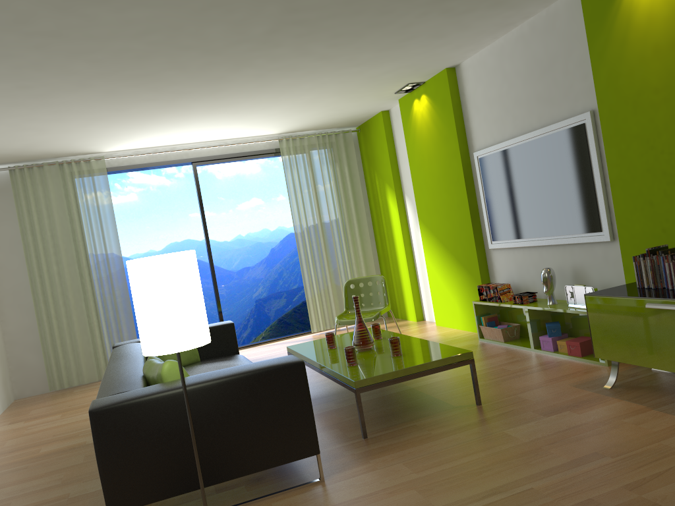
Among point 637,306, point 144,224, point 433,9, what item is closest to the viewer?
point 637,306

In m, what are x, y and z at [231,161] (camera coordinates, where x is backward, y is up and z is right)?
(-7.49, 1.18, -1.36)

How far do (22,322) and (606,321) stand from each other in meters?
6.08

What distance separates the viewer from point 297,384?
9.44 ft

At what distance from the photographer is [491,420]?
11.1 ft

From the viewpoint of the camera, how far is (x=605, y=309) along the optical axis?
3518 mm

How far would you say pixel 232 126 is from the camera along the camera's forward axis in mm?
6598

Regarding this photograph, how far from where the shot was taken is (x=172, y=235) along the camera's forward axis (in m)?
13.2

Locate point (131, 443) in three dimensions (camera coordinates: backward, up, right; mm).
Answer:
(-2620, -852, -923)

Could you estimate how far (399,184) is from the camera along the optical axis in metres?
7.22

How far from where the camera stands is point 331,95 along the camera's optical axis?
5958 mm

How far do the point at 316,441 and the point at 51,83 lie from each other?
3190mm

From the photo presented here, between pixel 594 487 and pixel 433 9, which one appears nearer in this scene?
pixel 594 487

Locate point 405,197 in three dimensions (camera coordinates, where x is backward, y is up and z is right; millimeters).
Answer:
(-7194, 677, 831)

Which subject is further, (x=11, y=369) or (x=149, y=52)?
(x=11, y=369)

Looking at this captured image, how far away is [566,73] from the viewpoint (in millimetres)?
4325

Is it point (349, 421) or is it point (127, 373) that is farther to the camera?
point (349, 421)

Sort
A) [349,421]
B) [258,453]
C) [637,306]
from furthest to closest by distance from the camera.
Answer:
1. [349,421]
2. [637,306]
3. [258,453]

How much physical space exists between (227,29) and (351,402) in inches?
106

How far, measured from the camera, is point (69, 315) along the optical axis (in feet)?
22.0

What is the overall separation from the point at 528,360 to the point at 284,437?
2434mm

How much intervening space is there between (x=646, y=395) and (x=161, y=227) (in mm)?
11380

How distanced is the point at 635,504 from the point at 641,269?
172cm
